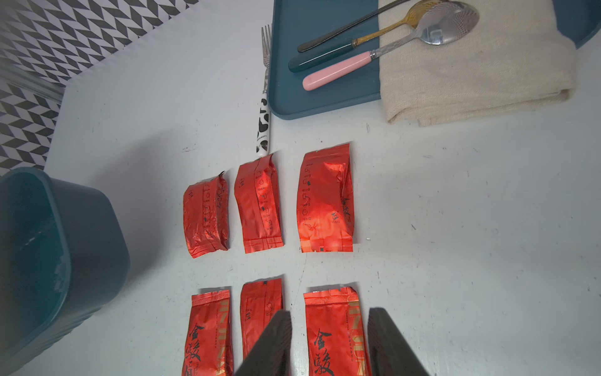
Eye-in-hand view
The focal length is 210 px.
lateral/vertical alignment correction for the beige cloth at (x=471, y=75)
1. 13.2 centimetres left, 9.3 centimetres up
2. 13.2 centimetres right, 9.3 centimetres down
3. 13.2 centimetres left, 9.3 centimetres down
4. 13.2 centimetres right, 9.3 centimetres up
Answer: 4
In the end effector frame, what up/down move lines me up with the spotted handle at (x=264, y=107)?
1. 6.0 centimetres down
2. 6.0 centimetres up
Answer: 2
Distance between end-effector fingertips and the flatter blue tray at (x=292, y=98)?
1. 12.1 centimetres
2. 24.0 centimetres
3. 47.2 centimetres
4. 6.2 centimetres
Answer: 2
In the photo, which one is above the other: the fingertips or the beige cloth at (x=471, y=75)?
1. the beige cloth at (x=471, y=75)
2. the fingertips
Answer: 1
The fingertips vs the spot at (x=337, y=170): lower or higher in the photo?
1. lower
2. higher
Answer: 1
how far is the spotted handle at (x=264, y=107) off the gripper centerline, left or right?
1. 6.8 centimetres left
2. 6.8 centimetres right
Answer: 1
